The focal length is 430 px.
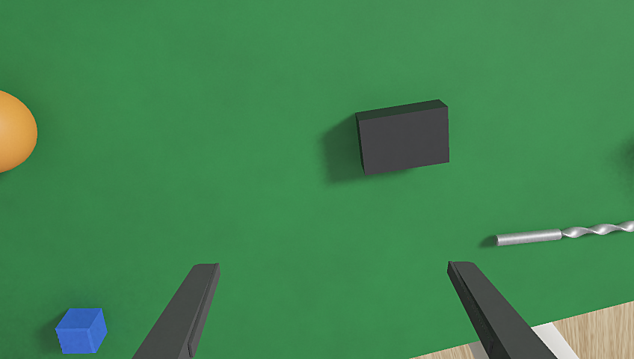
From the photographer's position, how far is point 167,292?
263 mm

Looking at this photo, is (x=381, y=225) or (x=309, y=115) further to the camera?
(x=381, y=225)

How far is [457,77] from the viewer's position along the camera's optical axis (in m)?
0.21

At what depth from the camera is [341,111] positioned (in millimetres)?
220

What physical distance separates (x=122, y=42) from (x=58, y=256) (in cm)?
13.4

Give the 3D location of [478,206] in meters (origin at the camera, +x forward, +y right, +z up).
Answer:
(0.246, 0.093, -0.016)

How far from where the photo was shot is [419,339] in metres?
0.29

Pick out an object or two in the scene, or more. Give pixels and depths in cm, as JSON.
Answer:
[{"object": "block", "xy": [403, 137], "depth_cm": 21.1}]

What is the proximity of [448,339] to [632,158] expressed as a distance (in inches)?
6.15

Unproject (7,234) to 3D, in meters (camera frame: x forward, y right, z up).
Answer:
(0.242, -0.175, -0.031)

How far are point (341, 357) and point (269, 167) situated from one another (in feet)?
0.48

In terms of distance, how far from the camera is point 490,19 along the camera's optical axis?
0.669 ft

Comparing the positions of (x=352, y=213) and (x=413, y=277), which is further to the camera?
(x=413, y=277)

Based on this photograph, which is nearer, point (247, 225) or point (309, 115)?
point (309, 115)

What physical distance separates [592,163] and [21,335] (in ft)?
1.18

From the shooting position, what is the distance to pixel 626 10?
20.5cm

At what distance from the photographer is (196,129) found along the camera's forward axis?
0.22 m

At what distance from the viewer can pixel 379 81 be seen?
0.703 ft
